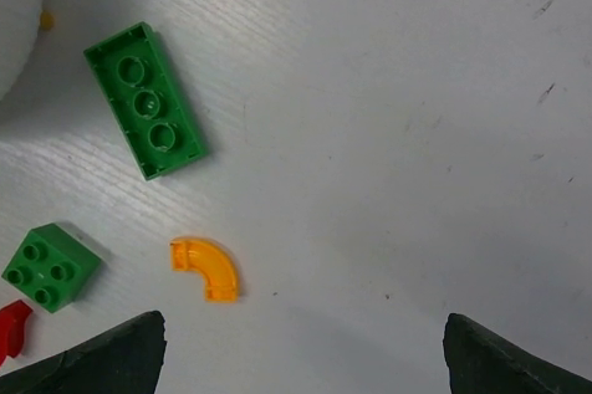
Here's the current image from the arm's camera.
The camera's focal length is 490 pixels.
Q: How far left or right of the fingertips is the small green brick located at [52, 267]? Reply in plain English.
A: The lateral move that lines the hand up with the small green brick located at [52, 267] is 0.127 metres to the left.
Q: Which side of the fingers is the long green brick located at [146, 100] on, and how far over? Reply in plain English.
A: Centering the tool tip on the long green brick located at [146, 100] calls for a sideways translation of 0.078 metres to the left.
Q: How far away along the pointing direction is the small green brick located at [52, 267] from the gripper fingertips? Reply in plain English.
A: In the pointing direction, the distance still to close between the jaws and the small green brick located at [52, 267] is 0.069 metres.
